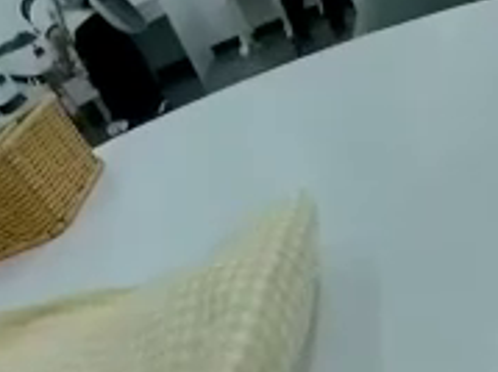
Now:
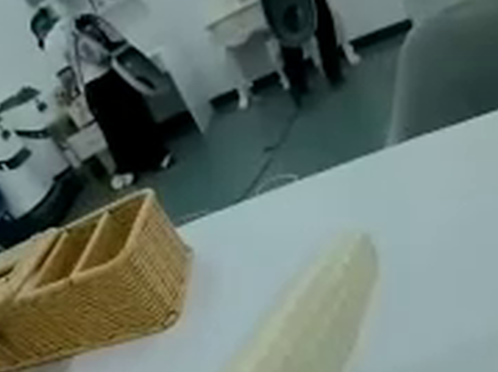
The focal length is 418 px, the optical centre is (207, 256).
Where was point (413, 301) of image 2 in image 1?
[296, 195]
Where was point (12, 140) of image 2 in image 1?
[7, 85]
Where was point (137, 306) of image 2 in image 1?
[20, 211]
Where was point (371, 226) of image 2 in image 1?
[278, 123]
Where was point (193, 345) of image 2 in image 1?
[71, 252]
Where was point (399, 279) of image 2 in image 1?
[288, 173]
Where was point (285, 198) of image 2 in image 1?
[206, 105]
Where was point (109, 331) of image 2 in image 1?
[3, 241]
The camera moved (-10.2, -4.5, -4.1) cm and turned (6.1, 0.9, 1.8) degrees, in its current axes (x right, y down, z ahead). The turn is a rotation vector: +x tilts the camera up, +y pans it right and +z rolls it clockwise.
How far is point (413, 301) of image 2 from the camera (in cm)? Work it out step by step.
In image 1: (296, 195)
Lens distortion: too large to triangulate
Depth by eye ≈ 28.7 cm
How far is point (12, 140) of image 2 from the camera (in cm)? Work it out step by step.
In image 1: (7, 85)
Lens distortion: too large to triangulate
Depth by eye ≈ 330.6 cm
